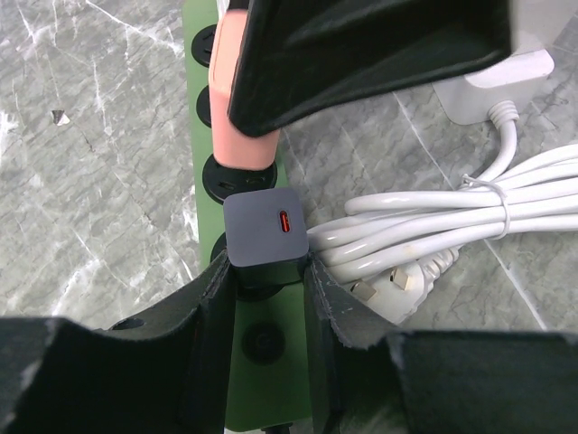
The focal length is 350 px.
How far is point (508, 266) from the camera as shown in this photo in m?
0.178

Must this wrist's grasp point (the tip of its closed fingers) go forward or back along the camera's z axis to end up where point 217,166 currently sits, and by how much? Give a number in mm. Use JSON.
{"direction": "forward", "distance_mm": 25}

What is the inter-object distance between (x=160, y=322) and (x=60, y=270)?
0.155m

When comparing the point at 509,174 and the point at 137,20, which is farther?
the point at 137,20

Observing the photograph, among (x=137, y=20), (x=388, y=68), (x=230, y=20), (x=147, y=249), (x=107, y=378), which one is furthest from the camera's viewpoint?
(x=137, y=20)

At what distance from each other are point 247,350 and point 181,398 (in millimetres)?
82

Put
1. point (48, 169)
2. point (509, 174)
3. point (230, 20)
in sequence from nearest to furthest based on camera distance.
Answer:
point (230, 20) < point (509, 174) < point (48, 169)

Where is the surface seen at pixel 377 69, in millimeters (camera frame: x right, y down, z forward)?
(25, -43, 100)

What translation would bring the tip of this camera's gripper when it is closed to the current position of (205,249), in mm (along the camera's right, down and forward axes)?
(-31, -4, 11)

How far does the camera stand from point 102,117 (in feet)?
0.773

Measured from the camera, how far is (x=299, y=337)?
0.144 meters

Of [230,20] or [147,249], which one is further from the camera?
[147,249]

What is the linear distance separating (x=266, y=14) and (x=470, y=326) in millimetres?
161

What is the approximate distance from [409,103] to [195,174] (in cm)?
14.0

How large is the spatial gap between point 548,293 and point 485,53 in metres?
0.140

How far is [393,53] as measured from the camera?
0.098m

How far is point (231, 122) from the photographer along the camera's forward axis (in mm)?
116

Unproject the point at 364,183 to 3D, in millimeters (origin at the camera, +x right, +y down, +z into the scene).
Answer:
(44, -21, 202)

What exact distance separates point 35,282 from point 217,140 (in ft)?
0.475

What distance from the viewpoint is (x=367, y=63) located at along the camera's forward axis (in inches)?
3.95

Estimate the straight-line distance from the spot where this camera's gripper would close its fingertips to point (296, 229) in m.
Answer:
0.031

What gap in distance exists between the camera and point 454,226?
0.150 metres

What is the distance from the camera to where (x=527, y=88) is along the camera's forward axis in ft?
0.633

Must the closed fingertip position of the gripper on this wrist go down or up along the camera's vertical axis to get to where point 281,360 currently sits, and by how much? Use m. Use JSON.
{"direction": "down", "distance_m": 0.038}

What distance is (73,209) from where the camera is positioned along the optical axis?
0.688ft

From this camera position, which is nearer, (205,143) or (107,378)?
(107,378)

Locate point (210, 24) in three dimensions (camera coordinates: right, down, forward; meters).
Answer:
(-0.047, -0.119, 0.216)
